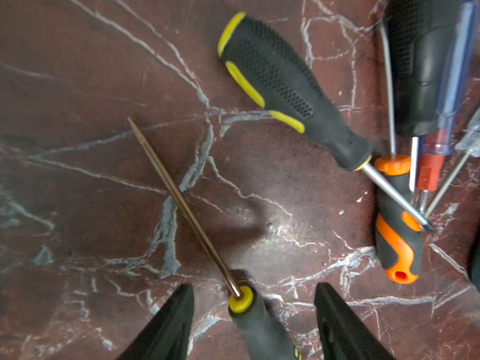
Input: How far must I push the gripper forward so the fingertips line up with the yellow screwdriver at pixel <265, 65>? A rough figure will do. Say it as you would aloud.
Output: One inch.
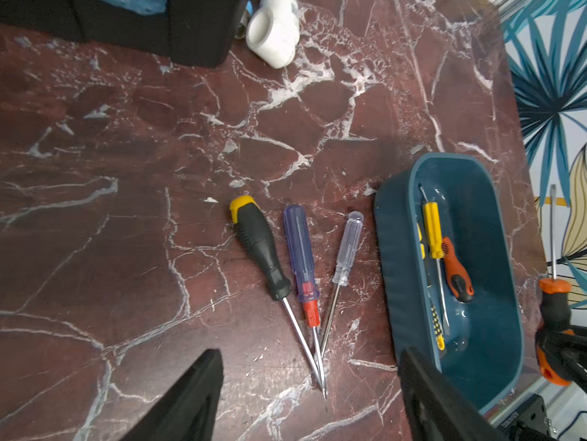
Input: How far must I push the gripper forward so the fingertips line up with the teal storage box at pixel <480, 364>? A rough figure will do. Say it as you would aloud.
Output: Five inches.
